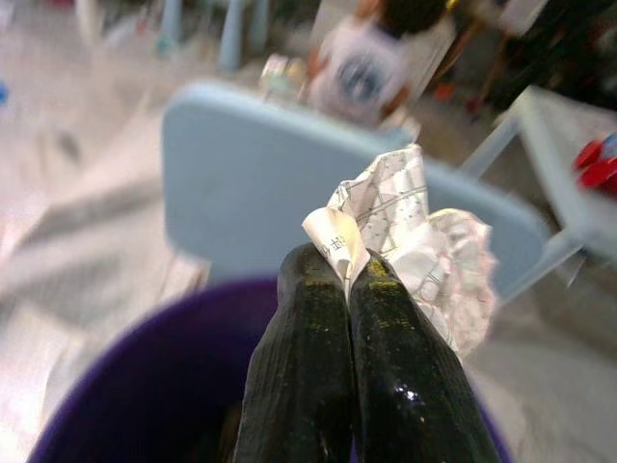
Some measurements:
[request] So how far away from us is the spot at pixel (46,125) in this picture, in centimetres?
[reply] 103.9 centimetres
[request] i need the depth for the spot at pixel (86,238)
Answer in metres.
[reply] 0.875 metres
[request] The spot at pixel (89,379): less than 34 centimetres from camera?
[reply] Yes
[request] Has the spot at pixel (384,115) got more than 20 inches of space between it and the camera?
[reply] Yes
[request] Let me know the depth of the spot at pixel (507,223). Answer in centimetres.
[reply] 34.5 centimetres
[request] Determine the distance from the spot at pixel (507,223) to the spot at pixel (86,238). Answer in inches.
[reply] 33.9 inches
